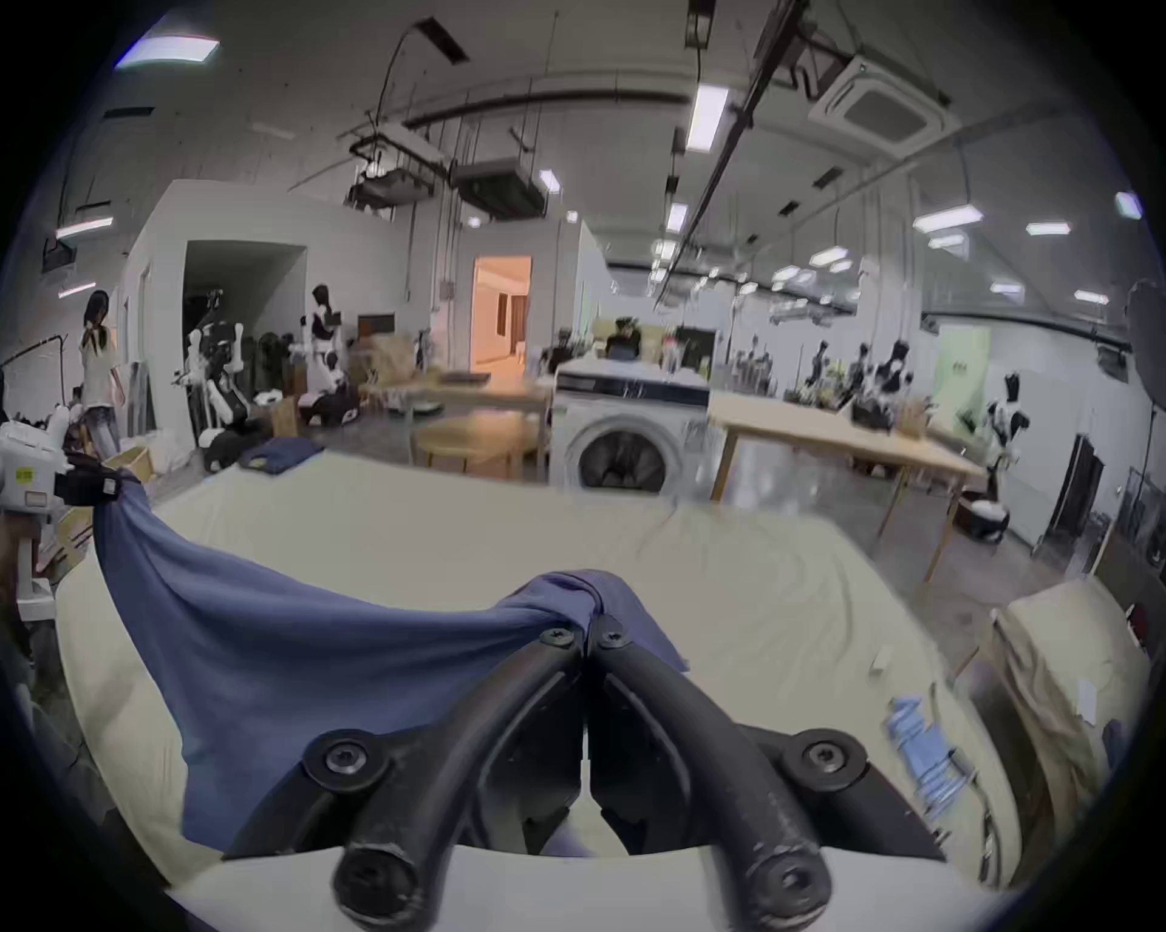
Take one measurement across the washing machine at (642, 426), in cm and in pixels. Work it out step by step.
True size ≈ 58.5 cm
Edges: (552, 420), (708, 432)
Size in the image = √((708 − 552)² + (432 − 420)²) = 156 px
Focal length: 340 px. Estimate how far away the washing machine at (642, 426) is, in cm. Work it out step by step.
Distance = focal length × true size / size in the image = 340 × 58.5 / 156 = 127.5 cm
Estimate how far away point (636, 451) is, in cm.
133.1
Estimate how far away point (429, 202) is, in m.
4.446
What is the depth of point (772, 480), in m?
2.767
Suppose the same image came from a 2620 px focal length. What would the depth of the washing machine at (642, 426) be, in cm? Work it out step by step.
Distance = focal length × true size / size in the image = 2620 × 58.5 / 156 = 982.5 cm
